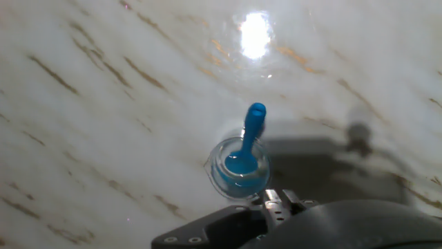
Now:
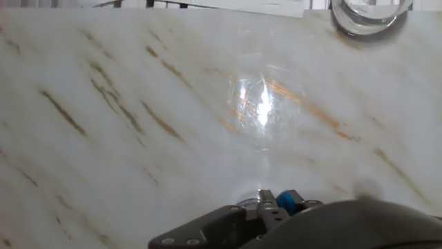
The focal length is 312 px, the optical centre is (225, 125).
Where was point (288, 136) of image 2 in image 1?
[261, 76]
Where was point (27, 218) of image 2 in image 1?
[41, 170]
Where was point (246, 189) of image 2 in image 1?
[229, 128]
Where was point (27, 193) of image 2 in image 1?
[36, 149]
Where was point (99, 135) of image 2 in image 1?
[90, 92]
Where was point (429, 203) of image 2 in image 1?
[386, 122]
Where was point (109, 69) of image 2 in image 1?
[88, 28]
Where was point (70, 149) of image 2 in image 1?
[67, 107]
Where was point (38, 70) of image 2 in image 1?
[21, 36]
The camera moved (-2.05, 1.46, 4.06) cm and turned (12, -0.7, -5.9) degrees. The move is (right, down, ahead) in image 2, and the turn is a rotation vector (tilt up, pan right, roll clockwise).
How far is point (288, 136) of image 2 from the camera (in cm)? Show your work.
Match in image 1: (261, 76)
Lens distortion: small
Corrected for the turn = (261, 76) rotated by (-12, 0.7, 5.9) degrees = (266, 146)
Disparity in x = 266 - 288 = -22 px
Pixels from centre = 266 - 225 = 41 px
Depth = (focal length * move right - pixels from centre * move ahead) / disparity = (312 * (-2.05) - 41 * 4.06) / (-22) = (-639.6 - 166.46) / (-22) = -806.06 / (-22) = 36.6 cm
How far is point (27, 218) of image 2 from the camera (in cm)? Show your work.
Match in image 1: (41, 170)
Lens distortion: small
Corrected for the turn = (41, 170) rotated by (-12, 0.7, 5.9) degrees = (30, 219)
Disparity in x = 30 - 27 = 3 px, too small to triangulate
Depth by eye ≈ 39.9 cm
